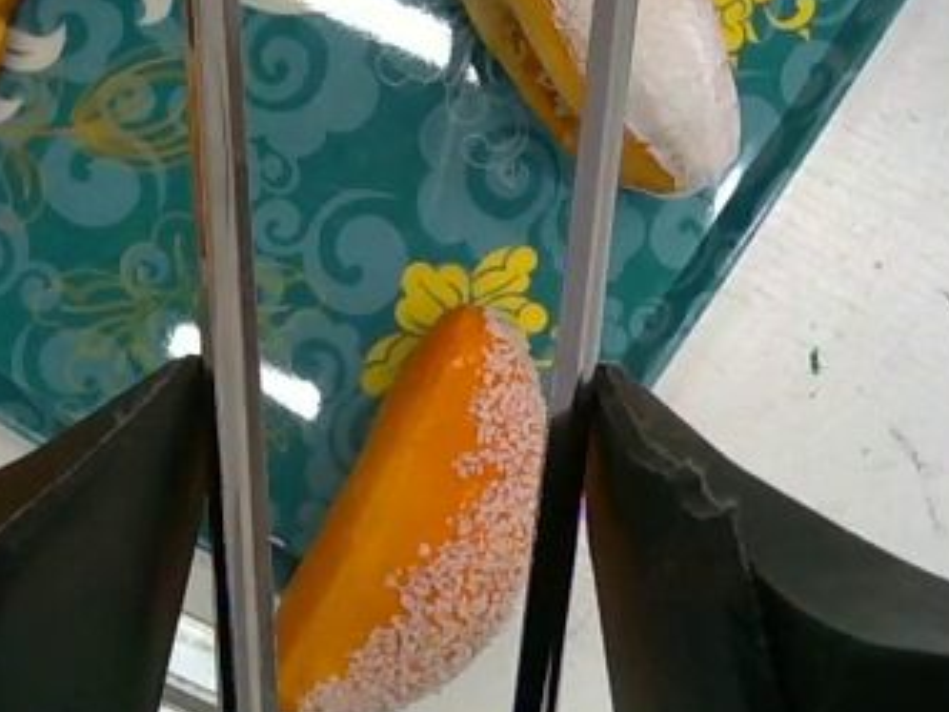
Would the teal floral tray at pixel (30,281) need to be nudged right or left to be horizontally centred in the image? right
To get the round bun at pixel (404,587) over to the teal floral tray at pixel (30,281), would it have to go right or left in the image? left
Does the gripper overshoot the teal floral tray at pixel (30,281) with its fingertips when it advances 8 cm in its pointing direction? nope
